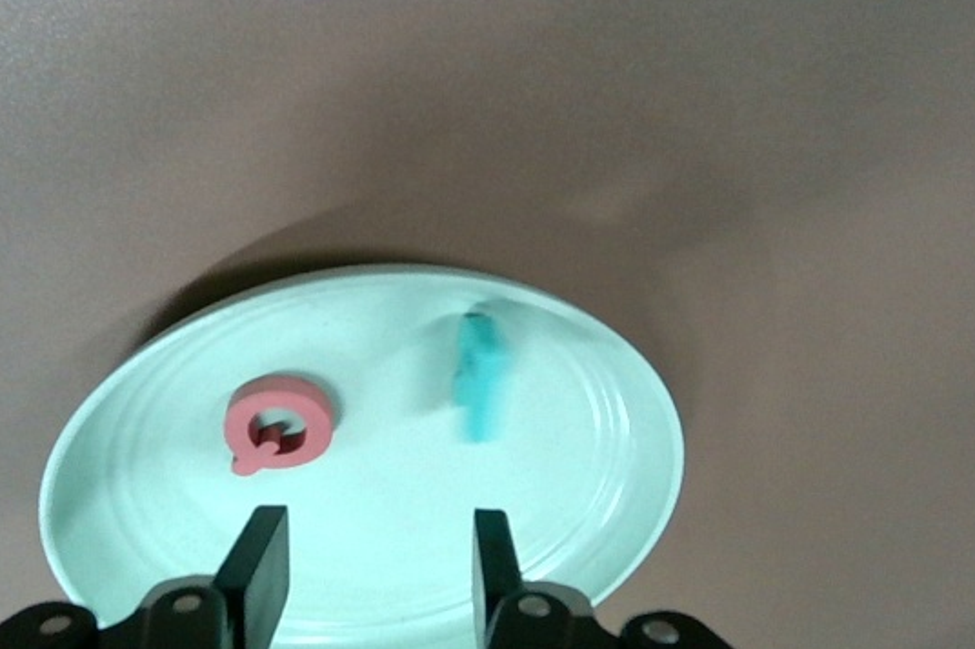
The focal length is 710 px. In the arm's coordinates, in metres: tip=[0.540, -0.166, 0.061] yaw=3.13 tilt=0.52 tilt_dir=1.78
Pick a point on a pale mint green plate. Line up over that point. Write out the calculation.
Pale mint green plate: pixel (146, 504)
Where the gripper would land: (361, 386)
Offset right in the image: about -0.076 m
Offset up in the image: about -0.041 m
Image right, in the arm's axes = (cos(yaw), sin(yaw)) = (cos(3.13), sin(3.13)) = (-1.000, 0.012)
Image up, in the arm's axes = (-sin(yaw), cos(yaw)) = (-0.012, -1.000)
Move = offset right * image right + offset up * image up = -0.076 * (-1.000, 0.012) + (-0.041) * (-0.012, -1.000) = (0.076, 0.040) m
New position = tip + move = (0.540, -0.166) + (0.076, 0.040) = (0.616, -0.126) m
Distance to move = sqrt(0.076^2 + 0.040^2) = 0.086 m
Already lined up (within 0.02 m)? 0.086 >= 0.02, so no
